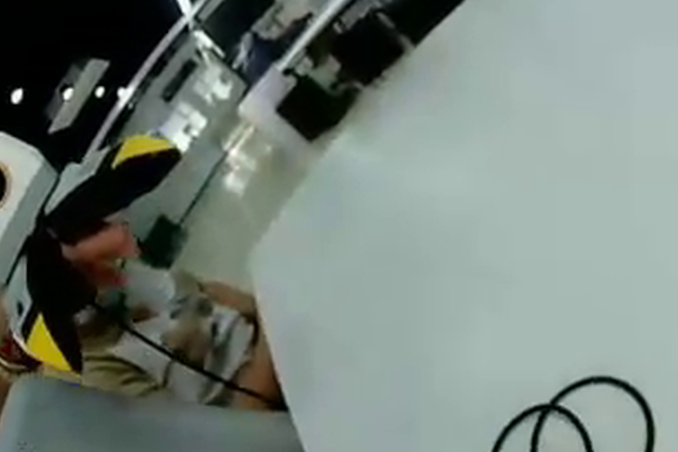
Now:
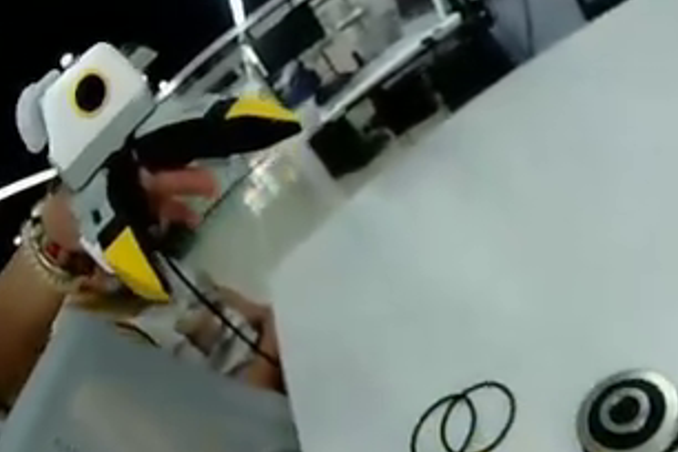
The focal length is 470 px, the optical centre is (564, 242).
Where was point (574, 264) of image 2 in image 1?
[669, 175]
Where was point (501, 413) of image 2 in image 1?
[623, 426]
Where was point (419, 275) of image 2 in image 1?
[432, 226]
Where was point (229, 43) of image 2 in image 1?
[180, 33]
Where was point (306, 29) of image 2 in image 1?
[256, 0]
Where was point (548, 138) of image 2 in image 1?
[564, 28]
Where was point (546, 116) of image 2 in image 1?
[551, 6]
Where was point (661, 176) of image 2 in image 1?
out of view
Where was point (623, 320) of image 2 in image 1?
out of view
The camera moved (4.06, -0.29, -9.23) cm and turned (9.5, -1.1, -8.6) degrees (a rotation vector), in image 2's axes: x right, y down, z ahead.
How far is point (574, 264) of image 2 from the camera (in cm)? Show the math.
In image 1: (669, 175)
Lens distortion: small
Without the rotation = (669, 175) rotated by (-9.5, 1.1, 8.6) degrees = (681, 270)
Shift in x = 681 - 574 = 107 px
Pixels from centre = 681 - 564 = 117 px
Depth = (focal length × move right - pixels from centre × move ahead) / shift = (470 × 4.06 - 117 × (-9.23)) / 107 = (1908.2 - (-1079.91)) / 107 = 2988.11 / 107 = 27.9 cm
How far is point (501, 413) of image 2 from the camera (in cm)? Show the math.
In image 1: (623, 426)
Lens distortion: too large to triangulate
Estimated depth ≈ 21.6 cm
